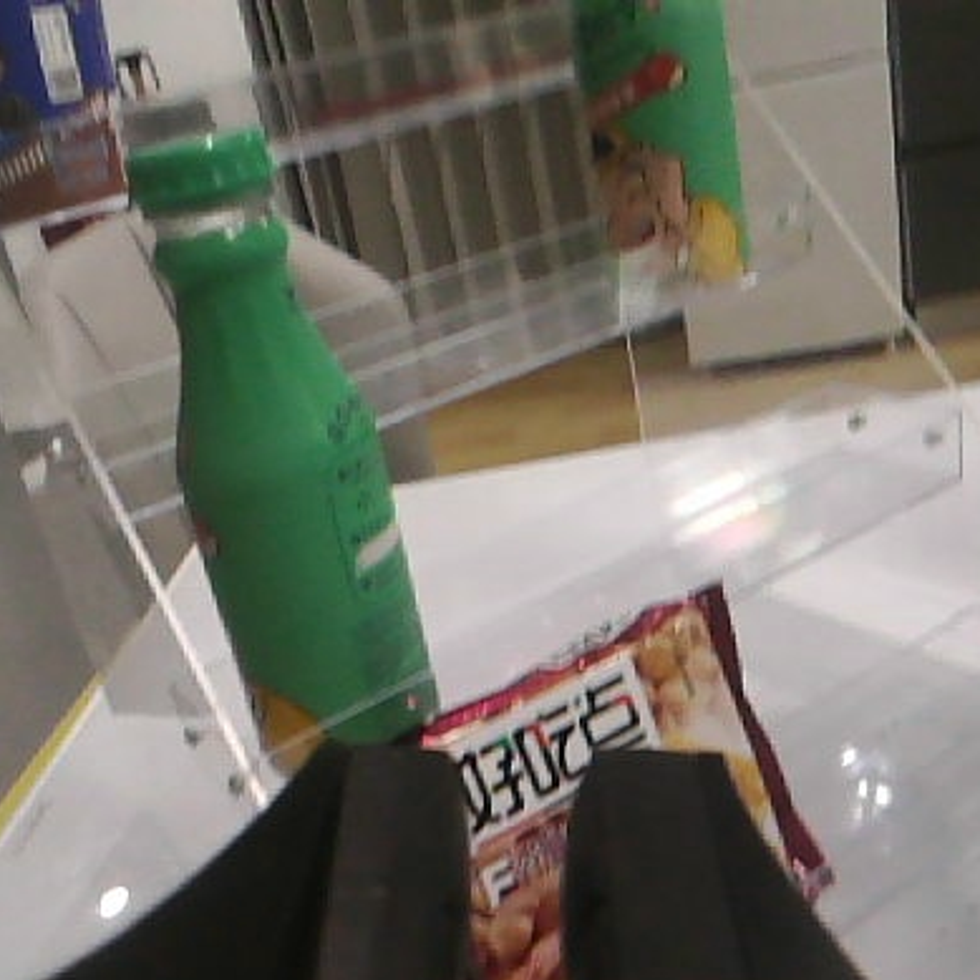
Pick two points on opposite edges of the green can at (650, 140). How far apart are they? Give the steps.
Real size ≈ 6.1 cm
Edge pixels: (592, 147), (734, 131)
Apparent size = sqrt((734 - 592)^2 + (147 - 131)^2) = 143 px
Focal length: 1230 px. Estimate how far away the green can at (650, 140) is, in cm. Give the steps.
Depth = focal length * real size / apparent size = 1230 * 6.1 / 143 = 52.5 cm
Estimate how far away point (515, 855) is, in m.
0.39
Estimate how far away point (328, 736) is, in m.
0.41
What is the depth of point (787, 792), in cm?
44.7
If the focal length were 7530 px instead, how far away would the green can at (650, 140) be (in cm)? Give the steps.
Depth = focal length * real size / apparent size = 7530 * 6.1 / 143 = 321.2 cm
